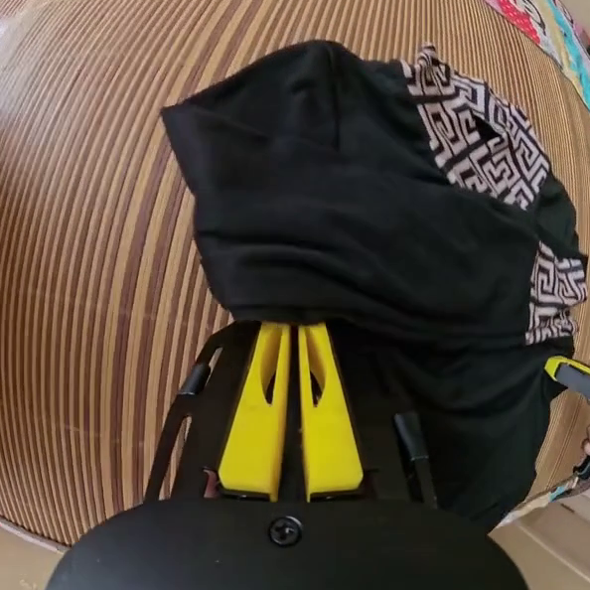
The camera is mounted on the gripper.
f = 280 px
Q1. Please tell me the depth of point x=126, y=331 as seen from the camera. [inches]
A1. 6.9

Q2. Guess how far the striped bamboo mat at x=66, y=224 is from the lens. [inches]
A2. 6.5

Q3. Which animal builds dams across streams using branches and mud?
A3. The beaver.

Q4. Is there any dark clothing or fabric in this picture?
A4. Yes, there is.

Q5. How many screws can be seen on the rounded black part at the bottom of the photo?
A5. There is one screw visible there.

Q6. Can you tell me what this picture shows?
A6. A gripper with yellow fingers reaches over a piece of black fabric with patterned trim, lying on a brown striped surface.

